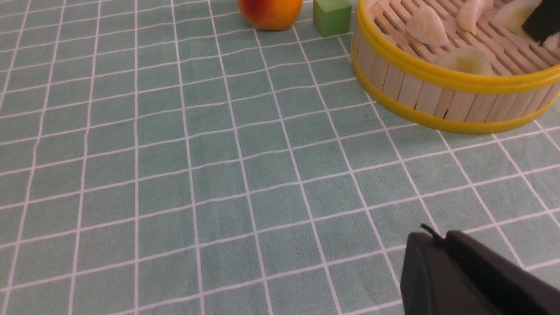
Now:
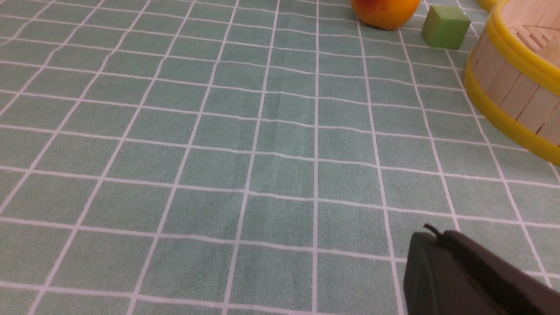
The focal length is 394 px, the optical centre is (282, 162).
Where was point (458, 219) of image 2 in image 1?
[370, 211]
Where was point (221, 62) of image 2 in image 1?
[139, 118]
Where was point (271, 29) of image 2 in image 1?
[176, 63]
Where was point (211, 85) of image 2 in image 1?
[138, 146]
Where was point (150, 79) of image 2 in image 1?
[82, 159]
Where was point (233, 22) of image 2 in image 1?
[139, 67]
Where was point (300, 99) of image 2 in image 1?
[221, 134]
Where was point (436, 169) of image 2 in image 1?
[347, 169]
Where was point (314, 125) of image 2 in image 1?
[239, 158]
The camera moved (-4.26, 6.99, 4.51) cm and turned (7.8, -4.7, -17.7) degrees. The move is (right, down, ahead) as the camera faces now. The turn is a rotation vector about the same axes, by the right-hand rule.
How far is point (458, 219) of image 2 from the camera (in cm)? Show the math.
In image 1: (370, 211)
Lens distortion: small
With the camera's turn undone = (370, 211) rotated by (-7.8, 4.7, 17.7) degrees = (379, 299)
Disparity in y = 299 − 219 = 80 px
Pixels from centre = 299 − 162 = 137 px
Depth = (focal length × move down − pixels from centre × move ahead) ÷ disparity = (394 × 6.99 − 137 × 4.51) ÷ 80 = (2754.06 − 617.87) ÷ 80 = 2136.19 ÷ 80 = 26.7 cm
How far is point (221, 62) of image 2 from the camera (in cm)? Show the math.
In image 1: (139, 118)
Lens distortion: small
With the camera's turn undone = (139, 118) rotated by (-7.8, 4.7, 17.7) degrees = (187, 136)
Disparity in y = 136 − 62 = 74 px
Pixels from centre = 136 − 162 = -26 px
Depth = (focal length × move down − pixels from centre × move ahead) ÷ disparity = (394 × 6.99 − (-26) × 4.51) ÷ 74 = (2754.06 − (-117.26)) ÷ 74 = 2871.32 ÷ 74 = 38.8 cm
